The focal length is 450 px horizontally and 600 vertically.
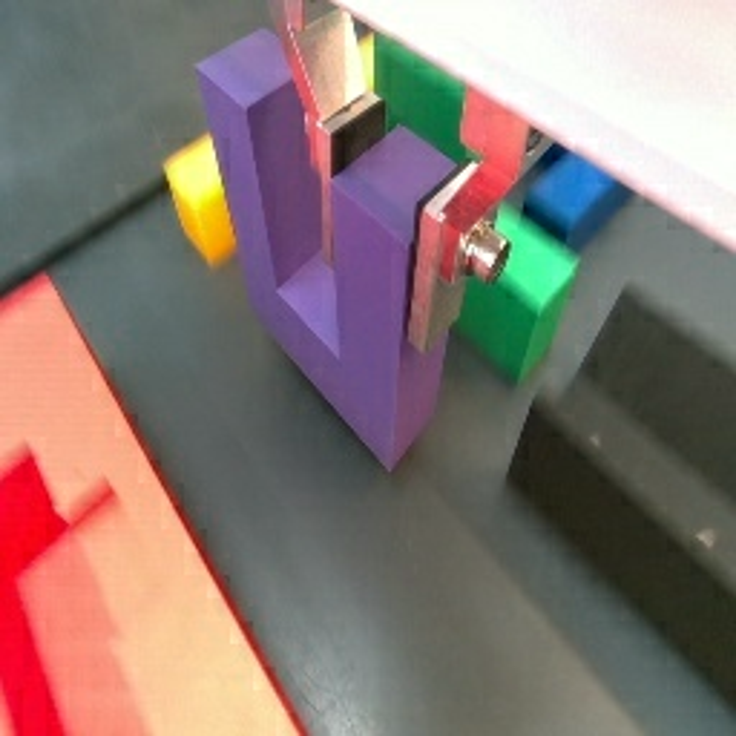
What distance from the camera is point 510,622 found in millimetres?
182

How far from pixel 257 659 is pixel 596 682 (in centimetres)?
13.0

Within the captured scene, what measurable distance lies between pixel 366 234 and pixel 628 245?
0.220 metres

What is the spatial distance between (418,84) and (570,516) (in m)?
0.155

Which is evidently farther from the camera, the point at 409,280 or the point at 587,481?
the point at 587,481

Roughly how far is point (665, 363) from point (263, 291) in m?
0.194

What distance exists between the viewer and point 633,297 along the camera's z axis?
0.212m

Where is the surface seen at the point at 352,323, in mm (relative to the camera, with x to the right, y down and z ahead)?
(-3, -14, 174)

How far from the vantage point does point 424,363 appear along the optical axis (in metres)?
0.182

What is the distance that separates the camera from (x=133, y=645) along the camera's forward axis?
0.133 meters

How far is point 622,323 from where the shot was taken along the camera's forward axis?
21.5 cm

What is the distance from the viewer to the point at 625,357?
21.5 cm

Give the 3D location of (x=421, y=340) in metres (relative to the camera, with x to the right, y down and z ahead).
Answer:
(0.020, -0.007, 0.146)

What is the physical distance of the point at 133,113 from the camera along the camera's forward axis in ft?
1.013

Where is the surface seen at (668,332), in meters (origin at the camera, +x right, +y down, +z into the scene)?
(0.142, -0.013, 0.204)

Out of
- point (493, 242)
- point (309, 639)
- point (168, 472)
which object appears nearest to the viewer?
point (493, 242)

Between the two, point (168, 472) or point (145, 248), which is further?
point (145, 248)

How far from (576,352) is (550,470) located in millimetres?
81

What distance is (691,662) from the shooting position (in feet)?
0.555

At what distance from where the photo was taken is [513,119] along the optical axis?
0.344 ft

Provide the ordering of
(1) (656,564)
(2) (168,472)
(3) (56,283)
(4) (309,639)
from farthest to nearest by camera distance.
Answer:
(3) (56,283), (2) (168,472), (4) (309,639), (1) (656,564)

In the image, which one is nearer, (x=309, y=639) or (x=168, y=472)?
(x=309, y=639)

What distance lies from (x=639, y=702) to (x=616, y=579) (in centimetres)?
3.3
